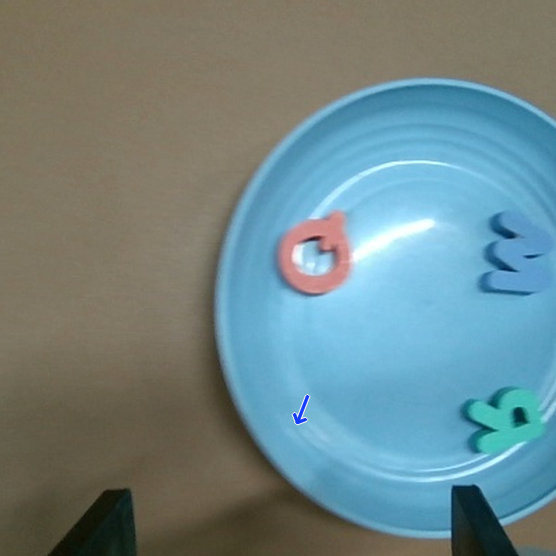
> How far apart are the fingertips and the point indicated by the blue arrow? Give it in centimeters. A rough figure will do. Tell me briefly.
About 7 centimeters straight-line.
